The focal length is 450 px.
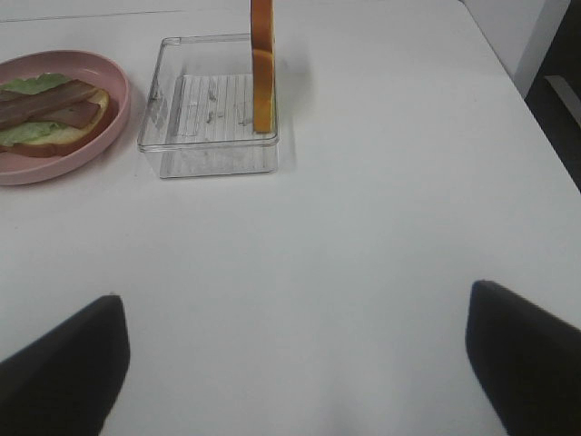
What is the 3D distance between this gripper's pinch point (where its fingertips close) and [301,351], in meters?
0.231

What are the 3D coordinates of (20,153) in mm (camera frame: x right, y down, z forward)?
(-276, -49, 469)

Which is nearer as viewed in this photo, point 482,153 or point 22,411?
point 22,411

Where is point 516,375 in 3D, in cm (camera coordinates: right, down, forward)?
(4.9, 3.7, 9.9)

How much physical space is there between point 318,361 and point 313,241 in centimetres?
10.7

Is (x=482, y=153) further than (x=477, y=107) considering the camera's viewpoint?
No

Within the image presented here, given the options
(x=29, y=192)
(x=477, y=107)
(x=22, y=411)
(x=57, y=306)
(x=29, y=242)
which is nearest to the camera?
(x=22, y=411)

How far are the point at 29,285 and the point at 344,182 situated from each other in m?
0.291

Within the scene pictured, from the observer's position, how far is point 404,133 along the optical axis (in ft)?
1.602

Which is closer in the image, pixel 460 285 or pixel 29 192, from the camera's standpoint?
pixel 460 285

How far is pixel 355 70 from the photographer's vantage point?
22.27 inches

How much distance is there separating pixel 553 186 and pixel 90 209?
1.439 ft

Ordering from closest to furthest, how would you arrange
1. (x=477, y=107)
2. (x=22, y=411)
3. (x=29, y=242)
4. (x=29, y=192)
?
(x=22, y=411)
(x=29, y=242)
(x=29, y=192)
(x=477, y=107)

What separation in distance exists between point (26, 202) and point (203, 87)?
23.2cm

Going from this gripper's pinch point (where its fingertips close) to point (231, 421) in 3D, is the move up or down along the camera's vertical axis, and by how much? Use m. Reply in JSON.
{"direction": "down", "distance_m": 0.116}

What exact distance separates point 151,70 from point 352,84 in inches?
10.10

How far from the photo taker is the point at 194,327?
0.353 meters

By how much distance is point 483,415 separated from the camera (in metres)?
0.305

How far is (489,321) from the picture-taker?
0.356 ft

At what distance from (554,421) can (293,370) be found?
0.850 ft

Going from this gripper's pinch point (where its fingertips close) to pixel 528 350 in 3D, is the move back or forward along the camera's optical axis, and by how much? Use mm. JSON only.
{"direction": "back", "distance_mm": 26}

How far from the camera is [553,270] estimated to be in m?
0.376

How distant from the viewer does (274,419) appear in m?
0.308

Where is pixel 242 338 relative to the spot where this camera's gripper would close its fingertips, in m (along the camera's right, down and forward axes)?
(-0.036, 0.072, 0.225)

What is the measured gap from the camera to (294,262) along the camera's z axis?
0.388 meters

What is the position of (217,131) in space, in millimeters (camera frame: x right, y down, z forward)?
(-80, -78, 499)

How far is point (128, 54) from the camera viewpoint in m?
0.610
